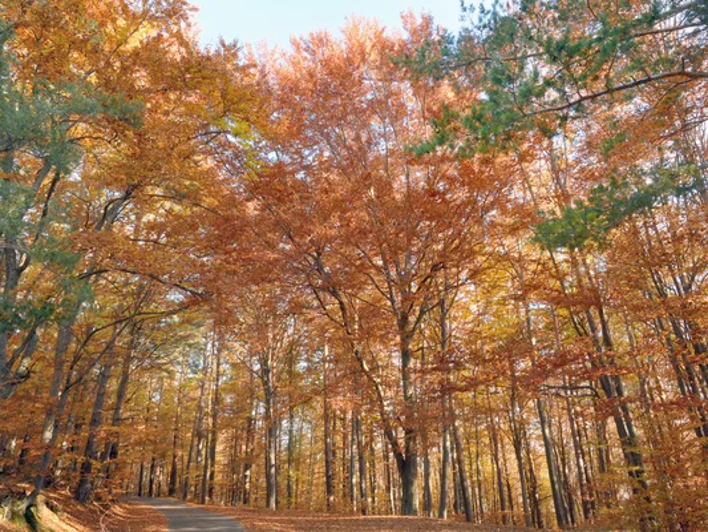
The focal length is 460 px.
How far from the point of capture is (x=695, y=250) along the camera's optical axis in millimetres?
9942

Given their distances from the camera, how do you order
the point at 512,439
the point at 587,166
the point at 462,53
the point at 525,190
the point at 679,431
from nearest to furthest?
the point at 462,53, the point at 679,431, the point at 587,166, the point at 525,190, the point at 512,439

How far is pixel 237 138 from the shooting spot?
1083 centimetres

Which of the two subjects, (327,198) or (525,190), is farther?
(525,190)

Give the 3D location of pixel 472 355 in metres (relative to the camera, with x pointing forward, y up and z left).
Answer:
(10.31, -2.02, -2.66)

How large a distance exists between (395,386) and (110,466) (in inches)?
453

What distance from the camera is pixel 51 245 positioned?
7.26m

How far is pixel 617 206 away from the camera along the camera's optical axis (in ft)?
21.4

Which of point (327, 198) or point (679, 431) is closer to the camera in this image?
point (679, 431)

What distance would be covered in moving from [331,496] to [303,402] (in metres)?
7.55

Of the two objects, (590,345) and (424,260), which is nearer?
(590,345)

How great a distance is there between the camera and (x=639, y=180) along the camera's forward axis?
6.97 metres

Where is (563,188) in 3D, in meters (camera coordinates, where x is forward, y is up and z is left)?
(11.71, 1.98, -5.35)

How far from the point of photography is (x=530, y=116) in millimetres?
6361

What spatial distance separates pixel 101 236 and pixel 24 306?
6.02 ft

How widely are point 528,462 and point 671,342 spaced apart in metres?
13.4

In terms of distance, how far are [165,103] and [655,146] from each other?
9509 mm

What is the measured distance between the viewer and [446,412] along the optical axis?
12285 millimetres

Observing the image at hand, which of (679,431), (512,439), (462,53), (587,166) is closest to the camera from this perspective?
(462,53)

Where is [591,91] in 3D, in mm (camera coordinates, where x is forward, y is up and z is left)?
(6553, 2491, -3388)

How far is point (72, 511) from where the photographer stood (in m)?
13.0

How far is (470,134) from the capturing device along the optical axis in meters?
7.04

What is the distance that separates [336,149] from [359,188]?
1837 millimetres
